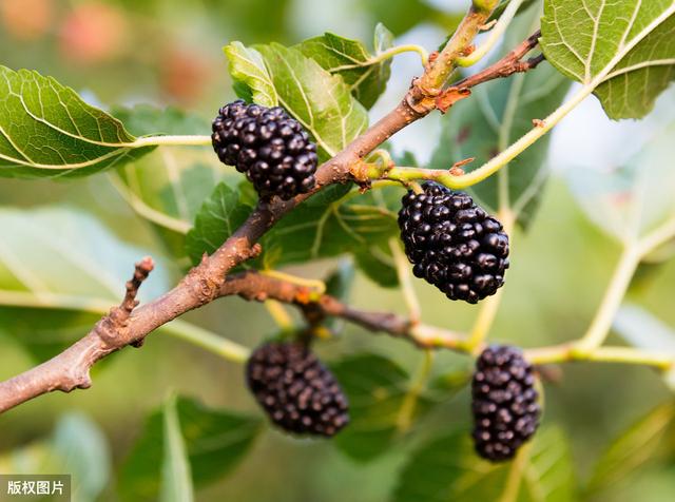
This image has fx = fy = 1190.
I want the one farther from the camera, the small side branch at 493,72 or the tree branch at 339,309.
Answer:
the tree branch
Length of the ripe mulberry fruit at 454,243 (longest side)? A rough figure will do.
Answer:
2 cm
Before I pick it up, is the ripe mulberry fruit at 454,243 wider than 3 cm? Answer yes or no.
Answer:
no
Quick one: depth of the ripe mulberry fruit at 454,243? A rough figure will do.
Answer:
19 cm
